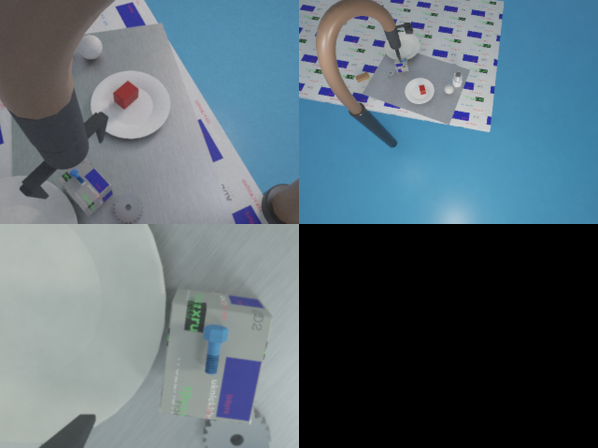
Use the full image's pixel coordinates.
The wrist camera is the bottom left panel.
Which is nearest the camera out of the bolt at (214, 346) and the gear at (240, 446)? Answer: The bolt.
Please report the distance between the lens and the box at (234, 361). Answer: Somewhere near 23.2 cm.
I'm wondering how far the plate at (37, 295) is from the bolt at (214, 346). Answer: Straight line: 14.6 cm.
